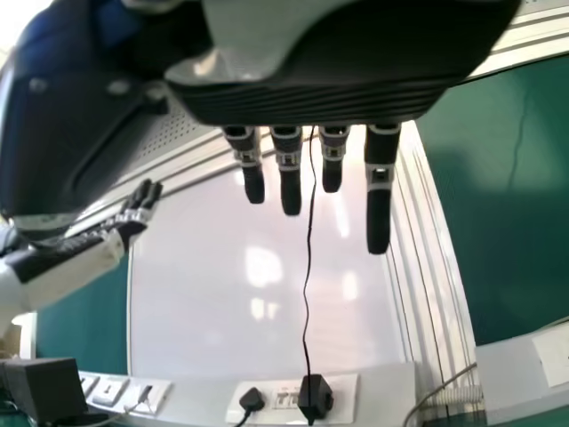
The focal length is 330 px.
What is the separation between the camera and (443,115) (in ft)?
1.931

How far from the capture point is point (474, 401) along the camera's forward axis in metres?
0.393

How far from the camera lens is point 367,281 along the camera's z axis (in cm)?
56.0

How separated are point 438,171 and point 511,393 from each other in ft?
1.239

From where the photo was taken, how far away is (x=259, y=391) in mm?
501

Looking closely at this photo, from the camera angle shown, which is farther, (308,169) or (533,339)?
(308,169)

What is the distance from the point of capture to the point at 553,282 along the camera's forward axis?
0.419 m

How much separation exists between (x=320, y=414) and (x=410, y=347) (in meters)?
0.181

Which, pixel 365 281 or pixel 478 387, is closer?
pixel 478 387

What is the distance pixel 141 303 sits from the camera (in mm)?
780

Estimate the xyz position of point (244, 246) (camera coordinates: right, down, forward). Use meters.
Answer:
(-0.121, 0.069, 0.690)

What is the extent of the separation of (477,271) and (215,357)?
0.518 metres

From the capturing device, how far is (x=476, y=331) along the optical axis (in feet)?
1.497

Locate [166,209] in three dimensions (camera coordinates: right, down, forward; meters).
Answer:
(-0.359, -0.012, 0.841)

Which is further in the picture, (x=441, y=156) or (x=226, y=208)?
(x=226, y=208)

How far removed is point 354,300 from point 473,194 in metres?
0.271

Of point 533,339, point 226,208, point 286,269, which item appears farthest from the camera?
point 226,208

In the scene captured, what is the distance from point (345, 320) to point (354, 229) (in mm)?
162

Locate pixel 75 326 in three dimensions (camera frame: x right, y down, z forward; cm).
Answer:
(-74.4, 36.6, 91.2)

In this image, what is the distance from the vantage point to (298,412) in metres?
0.445

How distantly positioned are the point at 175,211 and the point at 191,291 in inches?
8.73

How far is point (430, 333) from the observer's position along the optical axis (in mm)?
488

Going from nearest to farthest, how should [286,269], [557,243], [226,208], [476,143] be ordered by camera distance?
[557,243]
[476,143]
[286,269]
[226,208]
